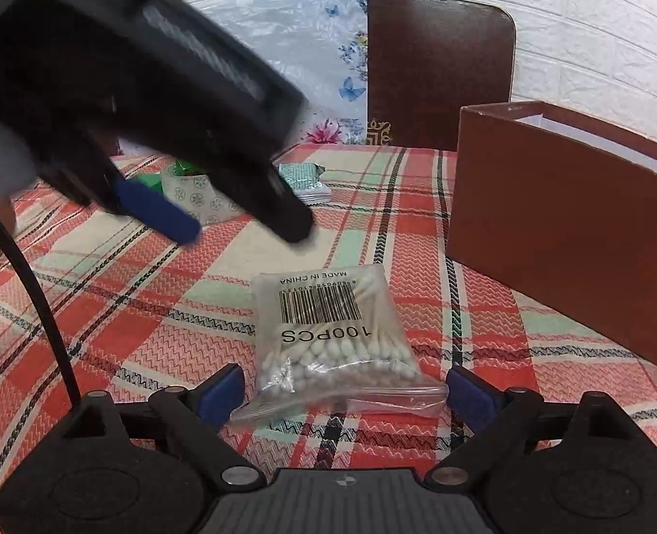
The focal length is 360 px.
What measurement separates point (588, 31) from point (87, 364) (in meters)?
0.66

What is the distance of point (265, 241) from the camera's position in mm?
254

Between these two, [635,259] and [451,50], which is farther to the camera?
[451,50]

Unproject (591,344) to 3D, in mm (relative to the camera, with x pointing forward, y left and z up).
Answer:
(155, -144, -41)

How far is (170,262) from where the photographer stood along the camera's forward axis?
9.19 inches

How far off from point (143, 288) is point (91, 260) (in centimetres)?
7.8

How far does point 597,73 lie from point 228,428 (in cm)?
60.6

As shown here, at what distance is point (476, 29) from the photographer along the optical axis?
37.2cm

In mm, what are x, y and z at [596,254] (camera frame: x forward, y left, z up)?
(149, -138, 9)

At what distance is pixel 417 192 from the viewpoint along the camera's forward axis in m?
0.33

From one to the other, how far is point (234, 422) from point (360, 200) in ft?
0.76

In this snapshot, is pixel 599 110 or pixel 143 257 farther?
pixel 599 110

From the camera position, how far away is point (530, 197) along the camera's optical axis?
0.17 meters

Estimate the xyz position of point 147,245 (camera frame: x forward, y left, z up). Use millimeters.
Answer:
(253, 140, 18)

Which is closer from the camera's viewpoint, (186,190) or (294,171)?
(186,190)

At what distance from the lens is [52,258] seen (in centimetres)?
24.8

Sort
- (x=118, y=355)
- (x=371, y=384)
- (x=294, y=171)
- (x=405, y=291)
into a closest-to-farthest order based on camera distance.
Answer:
(x=371, y=384) < (x=118, y=355) < (x=405, y=291) < (x=294, y=171)

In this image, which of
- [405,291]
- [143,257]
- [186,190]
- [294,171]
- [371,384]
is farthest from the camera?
[294,171]

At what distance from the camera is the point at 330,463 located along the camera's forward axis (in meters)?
0.12

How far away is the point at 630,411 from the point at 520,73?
1.534 feet

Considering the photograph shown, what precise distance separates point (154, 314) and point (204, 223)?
11.0 centimetres

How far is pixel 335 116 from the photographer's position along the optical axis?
478mm

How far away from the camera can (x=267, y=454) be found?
4.68 inches
